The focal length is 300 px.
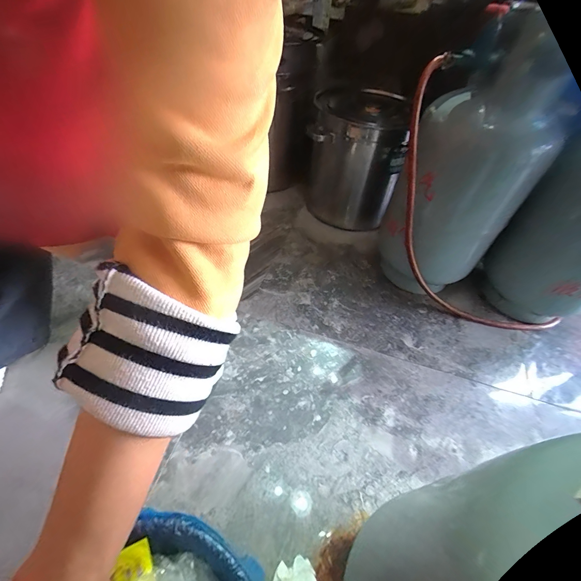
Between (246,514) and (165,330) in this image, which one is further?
(246,514)

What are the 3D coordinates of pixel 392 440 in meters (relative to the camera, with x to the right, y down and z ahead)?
(0.233, 0.341, 0.673)

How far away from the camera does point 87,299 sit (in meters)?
0.89

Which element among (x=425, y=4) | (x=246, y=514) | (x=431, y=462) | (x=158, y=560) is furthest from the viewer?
(x=425, y=4)

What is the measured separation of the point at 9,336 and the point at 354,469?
788 millimetres

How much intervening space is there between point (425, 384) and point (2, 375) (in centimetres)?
104.3

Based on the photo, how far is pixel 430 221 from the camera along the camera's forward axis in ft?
3.56

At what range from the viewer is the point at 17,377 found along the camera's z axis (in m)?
0.71

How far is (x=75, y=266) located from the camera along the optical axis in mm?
952

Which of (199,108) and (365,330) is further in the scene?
(365,330)

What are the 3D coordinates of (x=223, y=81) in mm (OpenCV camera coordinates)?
(-32, -99, 140)

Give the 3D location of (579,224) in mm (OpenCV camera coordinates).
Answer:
(688, -157, 703)

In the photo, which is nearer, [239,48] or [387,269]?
[239,48]

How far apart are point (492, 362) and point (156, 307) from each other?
924 mm

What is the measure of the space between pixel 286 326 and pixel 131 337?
715 millimetres

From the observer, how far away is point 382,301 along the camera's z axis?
3.146 ft

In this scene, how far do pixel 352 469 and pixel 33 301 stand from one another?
2.531ft

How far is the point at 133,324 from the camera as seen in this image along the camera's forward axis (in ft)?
0.53

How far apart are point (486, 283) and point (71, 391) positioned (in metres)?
1.09

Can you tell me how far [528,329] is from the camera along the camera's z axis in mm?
885

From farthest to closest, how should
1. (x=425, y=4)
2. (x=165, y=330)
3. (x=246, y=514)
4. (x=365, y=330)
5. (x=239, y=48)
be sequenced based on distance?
(x=425, y=4), (x=365, y=330), (x=246, y=514), (x=165, y=330), (x=239, y=48)

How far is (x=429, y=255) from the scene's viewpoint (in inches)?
48.15

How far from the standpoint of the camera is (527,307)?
0.85 metres
